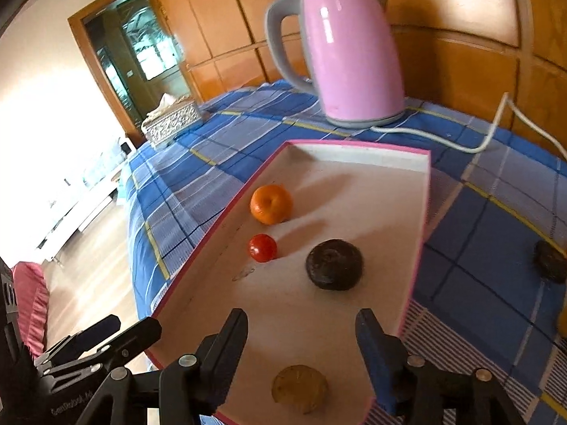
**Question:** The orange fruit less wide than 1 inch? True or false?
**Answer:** false

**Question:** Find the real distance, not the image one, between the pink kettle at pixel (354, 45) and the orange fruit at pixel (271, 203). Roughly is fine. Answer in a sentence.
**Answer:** The distance separating the pink kettle and the orange fruit is roughly 10 inches.

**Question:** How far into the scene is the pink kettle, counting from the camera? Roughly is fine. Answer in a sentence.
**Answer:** Along the camera's viewing axis, the pink kettle is 10 inches out.

